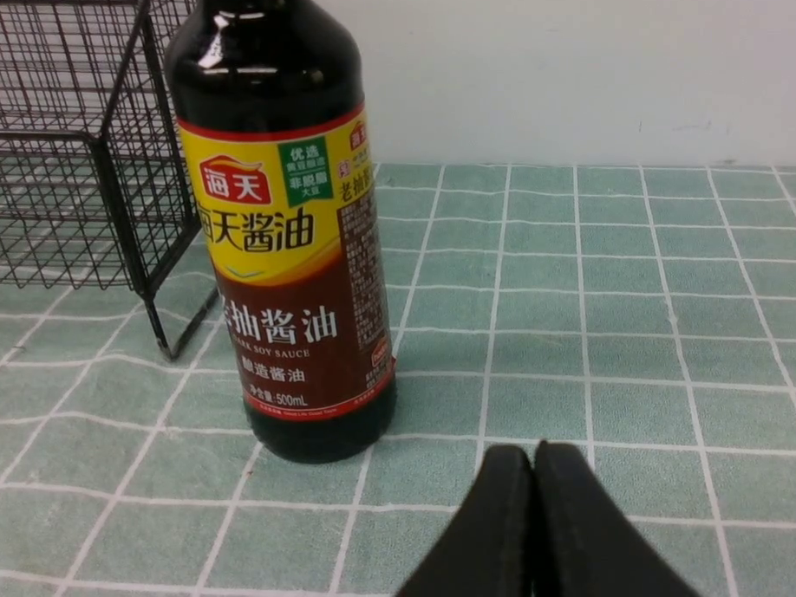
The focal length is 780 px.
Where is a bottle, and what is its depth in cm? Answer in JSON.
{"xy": [264, 65], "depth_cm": 22.5}
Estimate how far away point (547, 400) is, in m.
0.36
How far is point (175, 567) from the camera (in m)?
0.28
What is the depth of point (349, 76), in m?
0.24
